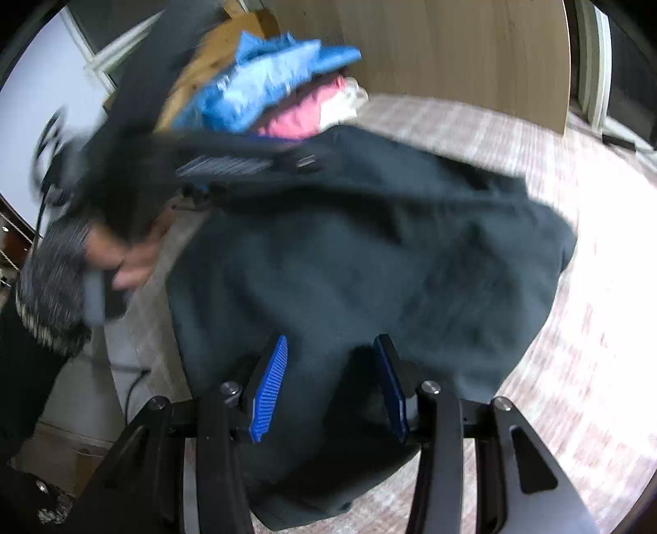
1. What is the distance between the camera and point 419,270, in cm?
It's roughly 14.2 centimetres from the lens.
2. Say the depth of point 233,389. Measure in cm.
Point 233,389 sits about 7.7 centimetres away.
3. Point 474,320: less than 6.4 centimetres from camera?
No
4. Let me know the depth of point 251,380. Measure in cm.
8.4 centimetres from the camera.
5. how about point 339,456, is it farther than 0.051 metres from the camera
Yes
